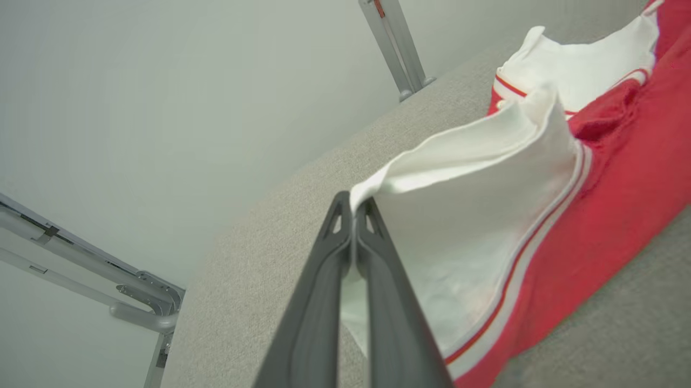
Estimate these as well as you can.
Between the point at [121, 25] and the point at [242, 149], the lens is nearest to the point at [121, 25].
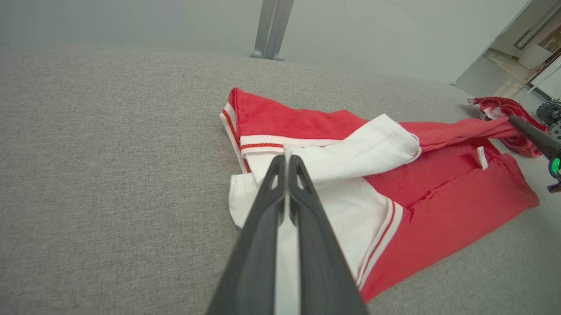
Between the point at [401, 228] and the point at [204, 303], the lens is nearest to the point at [204, 303].
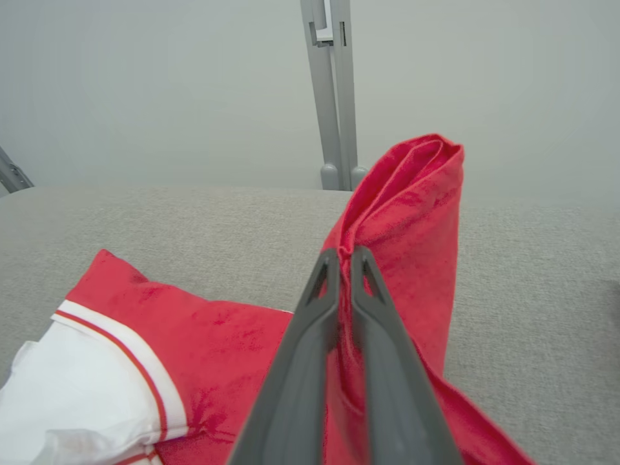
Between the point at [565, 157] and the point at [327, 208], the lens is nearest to the point at [327, 208].
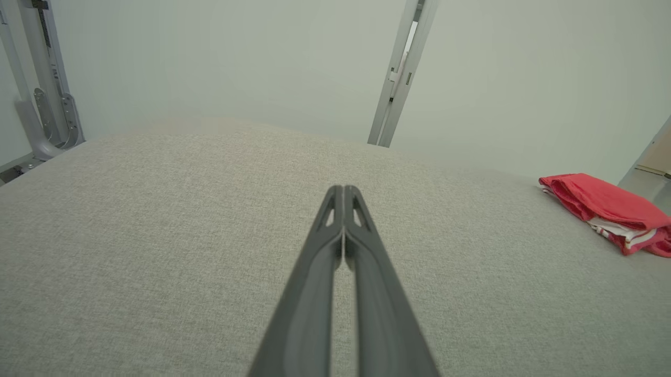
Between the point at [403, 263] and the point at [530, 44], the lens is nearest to the point at [403, 263].
